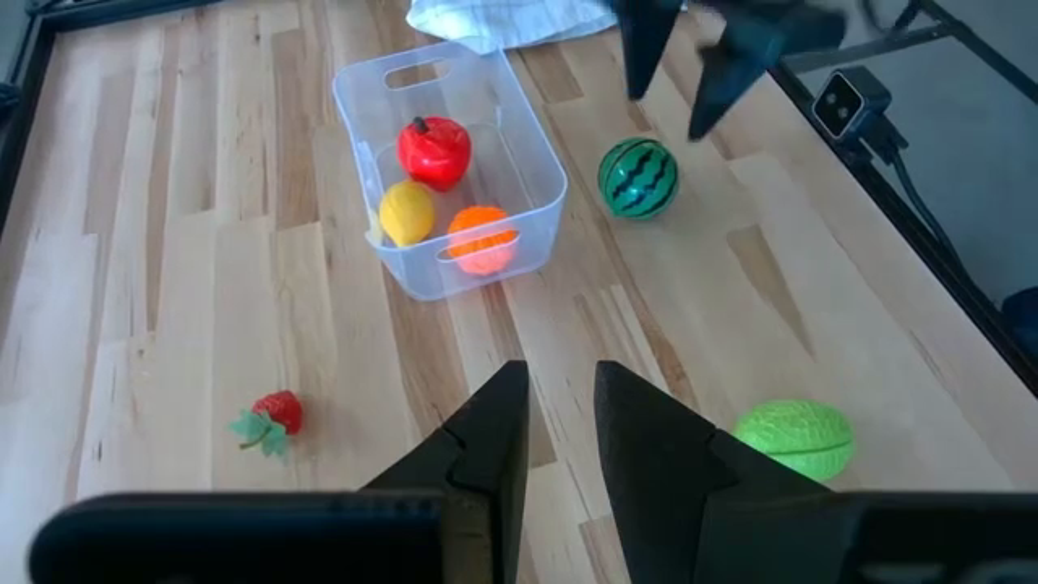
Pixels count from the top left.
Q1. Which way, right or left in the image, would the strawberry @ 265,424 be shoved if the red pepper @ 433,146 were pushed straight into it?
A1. Left

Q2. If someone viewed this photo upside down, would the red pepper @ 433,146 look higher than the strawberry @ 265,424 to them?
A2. No

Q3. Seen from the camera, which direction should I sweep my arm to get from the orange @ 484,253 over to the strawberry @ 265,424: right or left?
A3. Left

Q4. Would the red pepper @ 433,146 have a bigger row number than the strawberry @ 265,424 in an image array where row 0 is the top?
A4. No

